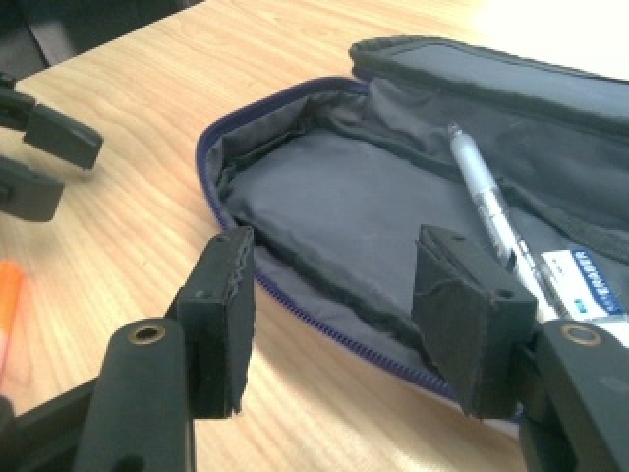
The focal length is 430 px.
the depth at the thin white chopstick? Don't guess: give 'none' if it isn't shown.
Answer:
none
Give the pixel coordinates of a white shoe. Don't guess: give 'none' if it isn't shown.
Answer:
none
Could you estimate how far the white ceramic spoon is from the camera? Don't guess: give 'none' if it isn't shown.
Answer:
none
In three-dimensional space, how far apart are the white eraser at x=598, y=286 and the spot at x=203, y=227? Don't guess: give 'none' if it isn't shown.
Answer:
178 mm
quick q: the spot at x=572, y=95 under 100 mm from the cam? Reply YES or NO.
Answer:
NO
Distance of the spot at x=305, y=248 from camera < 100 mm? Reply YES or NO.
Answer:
NO
